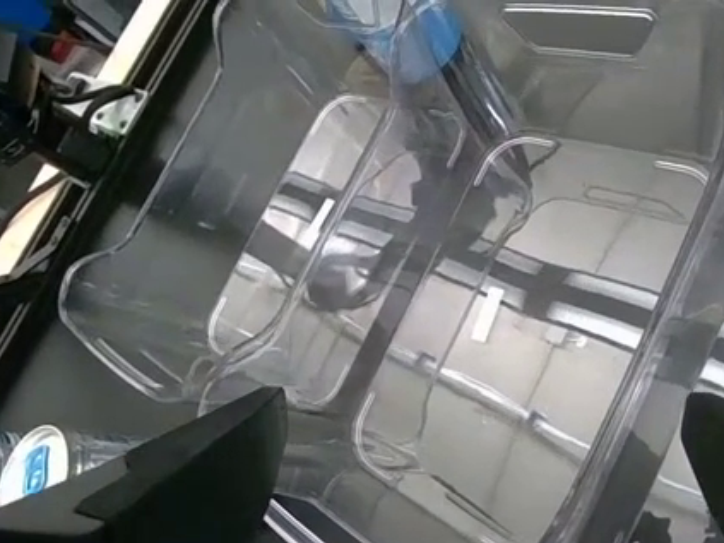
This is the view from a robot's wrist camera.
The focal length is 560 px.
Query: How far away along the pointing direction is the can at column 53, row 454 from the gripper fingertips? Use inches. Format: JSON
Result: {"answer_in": 4.8}
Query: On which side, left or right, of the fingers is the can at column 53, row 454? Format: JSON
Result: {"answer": "left"}
